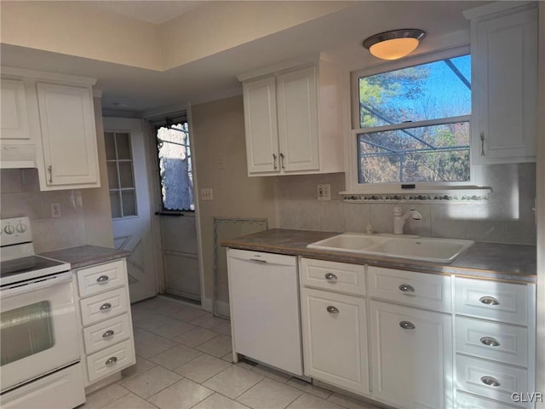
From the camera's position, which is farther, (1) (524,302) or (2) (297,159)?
(2) (297,159)

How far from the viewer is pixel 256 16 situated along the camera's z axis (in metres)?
2.08

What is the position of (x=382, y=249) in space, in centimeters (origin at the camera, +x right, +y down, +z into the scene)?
(74, 30, 241)

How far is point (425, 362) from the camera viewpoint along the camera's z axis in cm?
186

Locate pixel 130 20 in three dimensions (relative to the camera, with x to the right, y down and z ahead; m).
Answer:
(-0.96, -1.25, 2.44)

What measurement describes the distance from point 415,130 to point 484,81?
0.61 metres

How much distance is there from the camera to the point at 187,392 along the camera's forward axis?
242cm

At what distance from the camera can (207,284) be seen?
3832 millimetres

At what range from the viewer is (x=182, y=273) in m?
4.23

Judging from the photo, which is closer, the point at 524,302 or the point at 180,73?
the point at 524,302

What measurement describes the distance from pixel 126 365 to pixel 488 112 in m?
2.83

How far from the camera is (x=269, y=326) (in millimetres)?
2516

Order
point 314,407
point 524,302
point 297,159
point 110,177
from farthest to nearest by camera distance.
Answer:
point 110,177
point 297,159
point 314,407
point 524,302

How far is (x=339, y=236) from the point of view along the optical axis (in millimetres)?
2613

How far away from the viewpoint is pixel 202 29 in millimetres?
2363

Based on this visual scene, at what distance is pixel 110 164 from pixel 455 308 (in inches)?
141

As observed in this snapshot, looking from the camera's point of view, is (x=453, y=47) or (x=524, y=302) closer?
(x=524, y=302)

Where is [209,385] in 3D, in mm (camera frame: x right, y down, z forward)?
(-439, 1251, 2488)

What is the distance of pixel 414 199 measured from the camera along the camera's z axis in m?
2.40

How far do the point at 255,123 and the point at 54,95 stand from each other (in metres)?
1.43

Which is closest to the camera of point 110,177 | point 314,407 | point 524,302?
point 524,302

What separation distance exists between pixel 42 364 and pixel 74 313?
1.03ft

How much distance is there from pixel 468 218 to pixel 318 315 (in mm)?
1099
